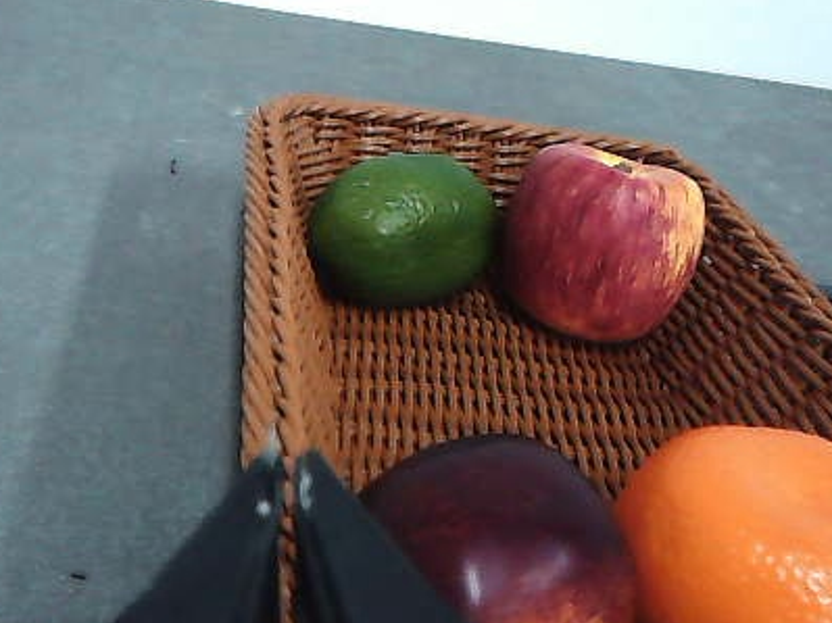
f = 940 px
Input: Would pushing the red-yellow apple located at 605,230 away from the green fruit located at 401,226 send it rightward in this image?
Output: yes
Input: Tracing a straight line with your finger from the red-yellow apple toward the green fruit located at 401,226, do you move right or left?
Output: left
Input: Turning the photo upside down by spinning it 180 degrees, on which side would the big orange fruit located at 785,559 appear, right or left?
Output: left
